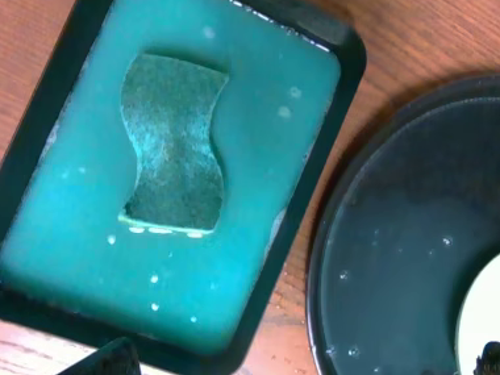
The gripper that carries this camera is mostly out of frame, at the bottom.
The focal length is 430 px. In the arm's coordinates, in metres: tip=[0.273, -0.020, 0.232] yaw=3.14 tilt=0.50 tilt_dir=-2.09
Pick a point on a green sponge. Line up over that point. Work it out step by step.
Green sponge: pixel (171, 87)
Where the gripper would land: (224, 249)
Gap right in the image ≈ -0.037 m
Gap up in the image ≈ 0.113 m
Image right, in the arm's axes = (cos(yaw), sin(yaw)) = (cos(3.14), sin(3.14)) = (-1.000, 0.002)
Image up, in the arm's axes = (-sin(yaw), cos(yaw)) = (-0.002, -1.000)
Move = gap right × image right + gap up × image up = -0.037 × (-1.000, 0.002) + 0.113 × (-0.002, -1.000) = (0.037, -0.113) m
New position = tip + move = (0.273, -0.020) + (0.037, -0.113) = (0.310, -0.133) m
Length of the move = √(0.037² + (-0.113)²) = 0.119 m
Lined up before the move (within 0.02 m)? 0.119 ≥ 0.02, so no
